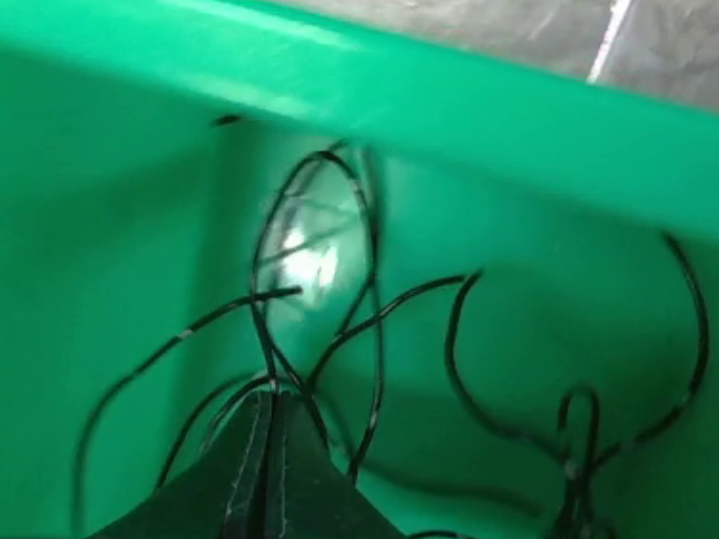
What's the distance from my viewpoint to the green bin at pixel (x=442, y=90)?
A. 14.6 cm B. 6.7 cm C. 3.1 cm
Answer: B
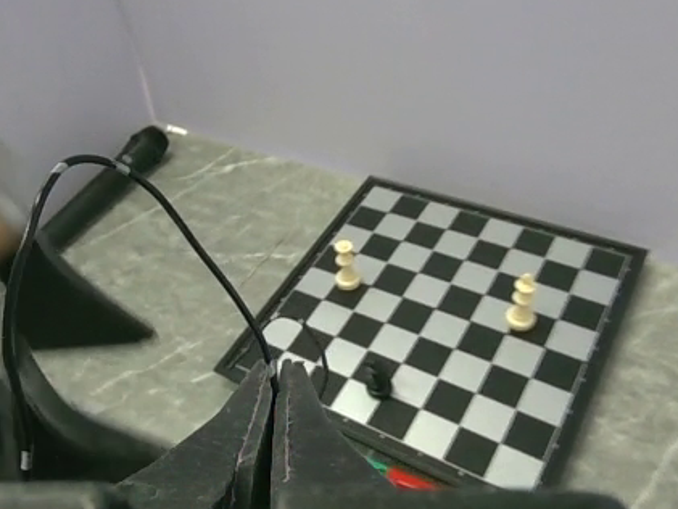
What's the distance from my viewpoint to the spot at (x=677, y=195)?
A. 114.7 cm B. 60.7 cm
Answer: B
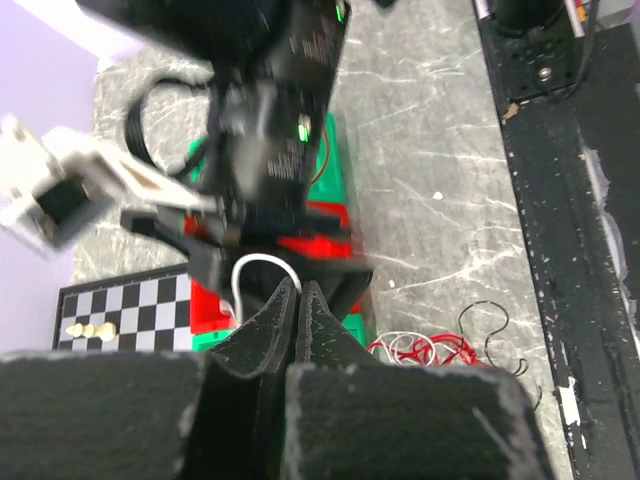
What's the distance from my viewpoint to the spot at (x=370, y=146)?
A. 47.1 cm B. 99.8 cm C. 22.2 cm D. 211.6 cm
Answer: A
